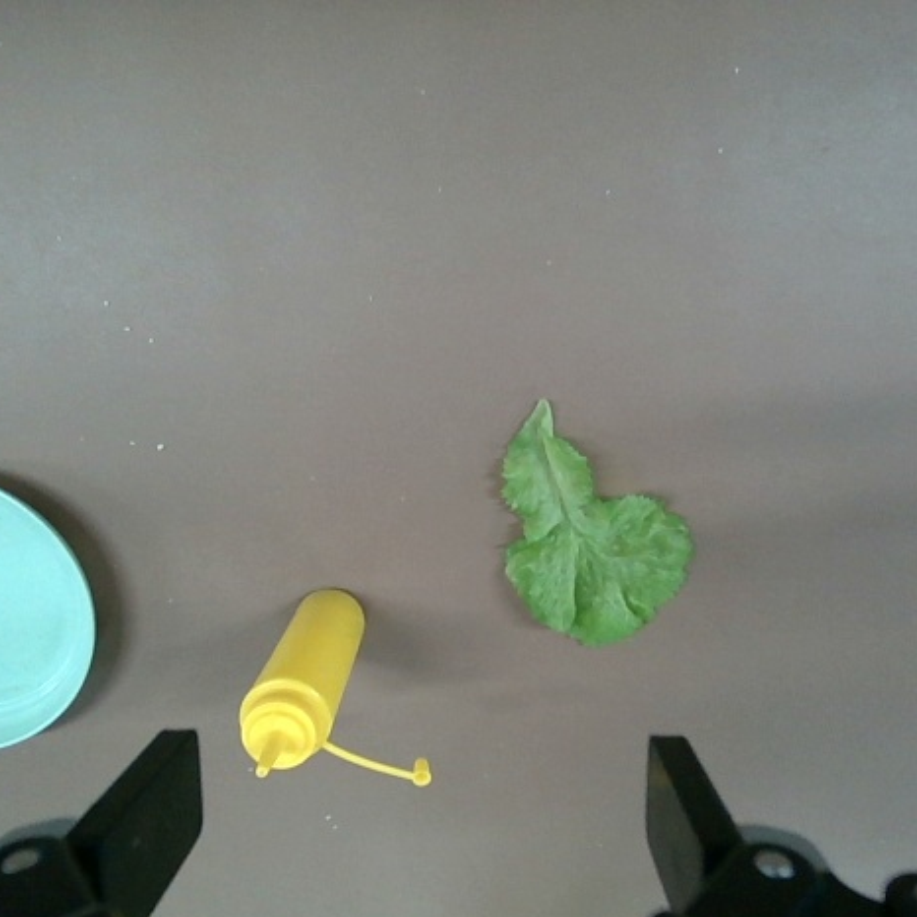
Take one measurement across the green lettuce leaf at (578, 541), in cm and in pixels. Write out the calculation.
Real span ≈ 14.0 cm
Opposite edges: (503, 476), (656, 610)
Span in the image = √((656 − 503)² + (610 − 476)²) = 203 px
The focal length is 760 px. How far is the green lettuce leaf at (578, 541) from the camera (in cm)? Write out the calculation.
Distance = focal length × real span ÷ span in the image = 760 × 14.0 ÷ 203 = 52.4 cm
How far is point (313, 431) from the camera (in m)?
0.497
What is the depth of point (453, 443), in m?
0.502
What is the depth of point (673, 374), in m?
0.496
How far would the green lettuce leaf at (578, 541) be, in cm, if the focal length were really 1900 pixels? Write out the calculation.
Distance = focal length × real span ÷ span in the image = 1900 × 14.0 ÷ 203 = 131.0 cm
